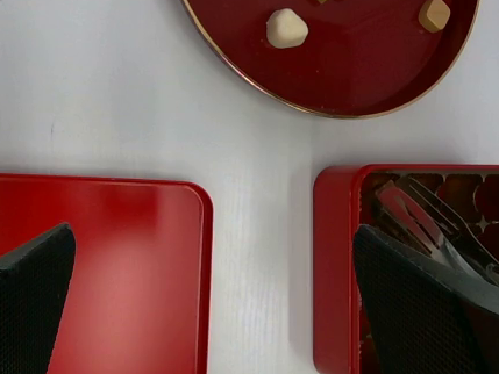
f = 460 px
### As the wrist camera sees it, which direction, right or left, takes the gripper away from contact with the red lid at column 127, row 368?
right

### Turning the photo 90 degrees so its right edge becomes the bottom, would the red lid be below or above the gripper?
above

